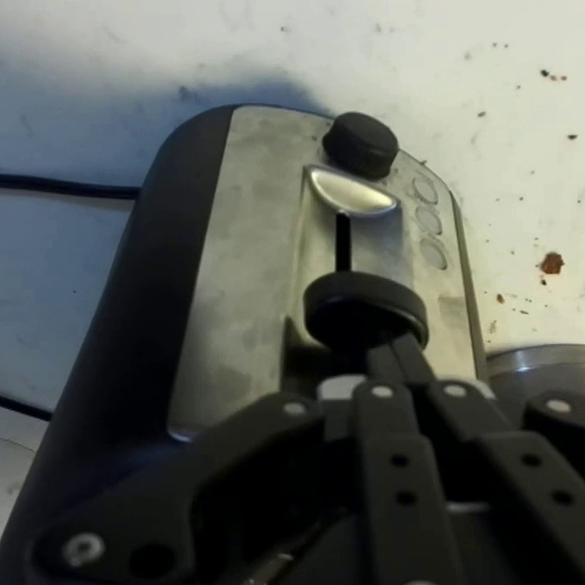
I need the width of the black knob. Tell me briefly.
2.7 centimetres, roughly.

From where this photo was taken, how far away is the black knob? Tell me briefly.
Estimated at 23.4 centimetres.

